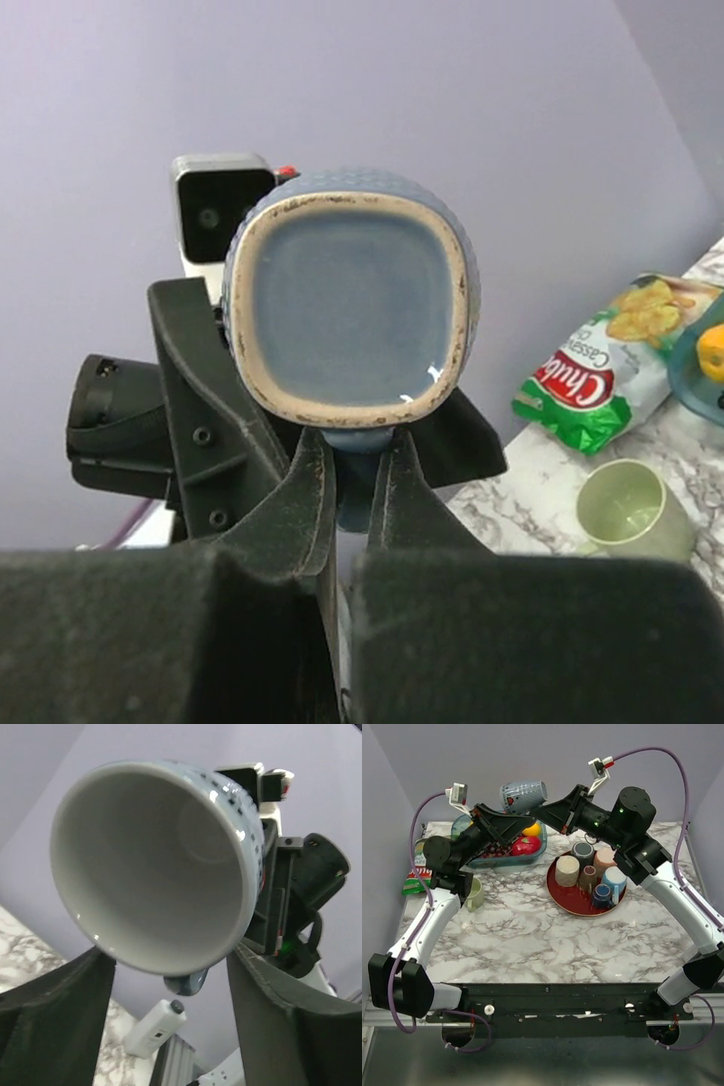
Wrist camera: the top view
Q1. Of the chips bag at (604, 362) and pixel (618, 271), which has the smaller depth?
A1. The chips bag at (604, 362).

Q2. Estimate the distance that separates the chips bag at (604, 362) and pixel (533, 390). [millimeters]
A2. Roughly 103 mm.

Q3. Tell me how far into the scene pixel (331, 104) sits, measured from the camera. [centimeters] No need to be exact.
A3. Around 61 cm.

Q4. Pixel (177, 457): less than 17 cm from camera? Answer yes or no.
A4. no

